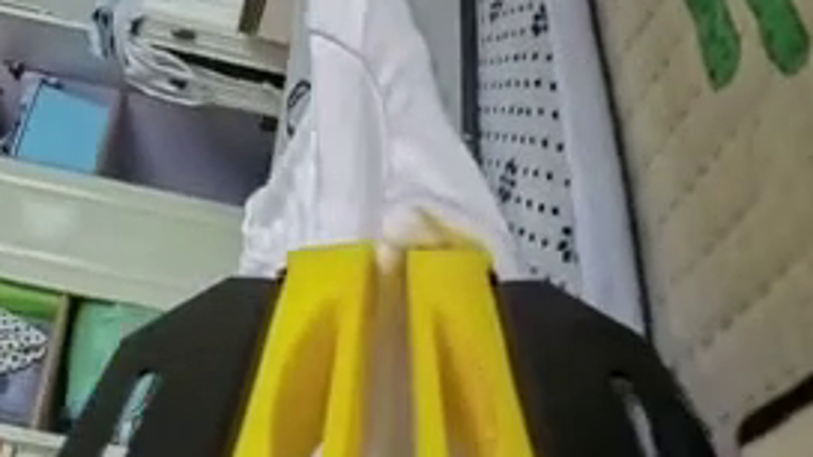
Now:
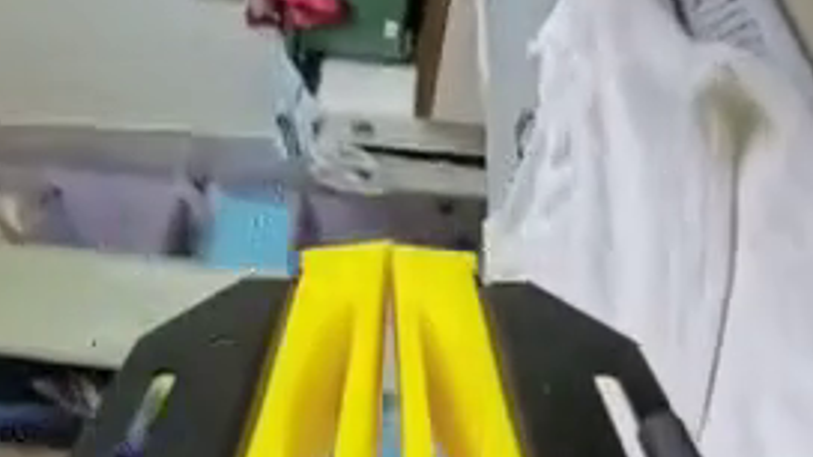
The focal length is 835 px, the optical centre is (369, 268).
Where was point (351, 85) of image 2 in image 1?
out of view
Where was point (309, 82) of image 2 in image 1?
out of view
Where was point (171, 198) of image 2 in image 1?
out of view
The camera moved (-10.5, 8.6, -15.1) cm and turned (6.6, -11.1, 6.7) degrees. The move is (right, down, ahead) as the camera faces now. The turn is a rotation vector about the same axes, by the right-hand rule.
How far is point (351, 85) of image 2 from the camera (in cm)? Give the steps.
Same point in image 1: out of view, so can't triangulate
Depth ≈ 272.6 cm
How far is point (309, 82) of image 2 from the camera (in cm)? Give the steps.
Same point in image 1: out of view, so can't triangulate
Depth ≈ 273.8 cm
